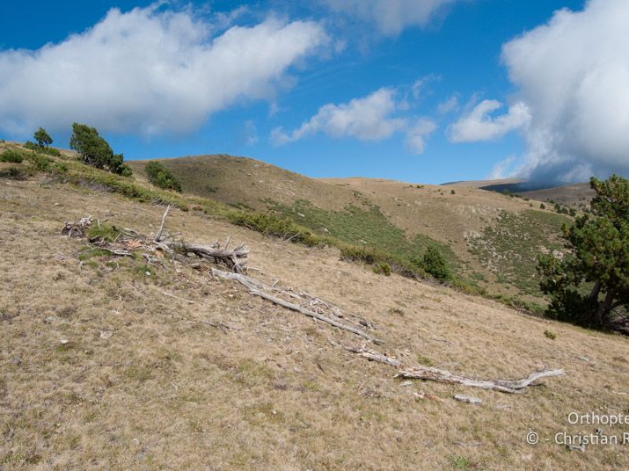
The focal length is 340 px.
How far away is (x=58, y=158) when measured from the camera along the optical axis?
35.9 meters

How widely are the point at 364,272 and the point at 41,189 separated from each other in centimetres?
1975

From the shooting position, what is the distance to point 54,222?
48.7 feet

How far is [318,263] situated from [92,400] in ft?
47.4

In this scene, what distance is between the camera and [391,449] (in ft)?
23.3

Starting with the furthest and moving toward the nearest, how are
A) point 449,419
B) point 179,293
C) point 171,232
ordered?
point 171,232 > point 179,293 > point 449,419

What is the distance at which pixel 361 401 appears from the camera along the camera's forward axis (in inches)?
337

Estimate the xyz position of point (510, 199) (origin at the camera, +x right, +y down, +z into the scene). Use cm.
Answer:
(4512, -835, 7752)

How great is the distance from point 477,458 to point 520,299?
33.4 m

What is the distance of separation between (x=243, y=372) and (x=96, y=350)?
10.8 feet

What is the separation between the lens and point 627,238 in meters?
19.0

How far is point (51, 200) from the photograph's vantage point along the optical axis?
18.7m

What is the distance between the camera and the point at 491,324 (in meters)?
16.6

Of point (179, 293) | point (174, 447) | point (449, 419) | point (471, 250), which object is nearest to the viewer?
point (174, 447)

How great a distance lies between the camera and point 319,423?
7.40 meters

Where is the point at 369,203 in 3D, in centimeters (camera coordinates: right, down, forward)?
(1052, -602, 6458)

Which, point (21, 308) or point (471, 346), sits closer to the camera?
point (21, 308)

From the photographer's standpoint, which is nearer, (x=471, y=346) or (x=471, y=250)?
(x=471, y=346)

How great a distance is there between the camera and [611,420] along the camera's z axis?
30.3 feet

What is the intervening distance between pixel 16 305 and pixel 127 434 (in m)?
5.05

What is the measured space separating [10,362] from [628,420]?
15065mm

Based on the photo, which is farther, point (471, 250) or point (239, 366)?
point (471, 250)

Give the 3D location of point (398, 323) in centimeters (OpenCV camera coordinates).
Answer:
(347, 366, 1414)
